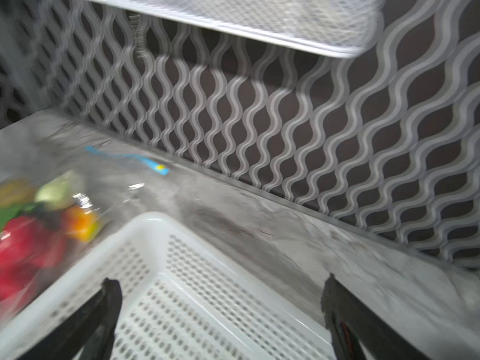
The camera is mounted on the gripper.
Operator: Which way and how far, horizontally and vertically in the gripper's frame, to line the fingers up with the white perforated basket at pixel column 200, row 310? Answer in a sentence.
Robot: It's 3.1 cm to the left and 21.5 cm down in the gripper's frame.
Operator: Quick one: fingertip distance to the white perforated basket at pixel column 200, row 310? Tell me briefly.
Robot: About 24.9 cm straight-line.
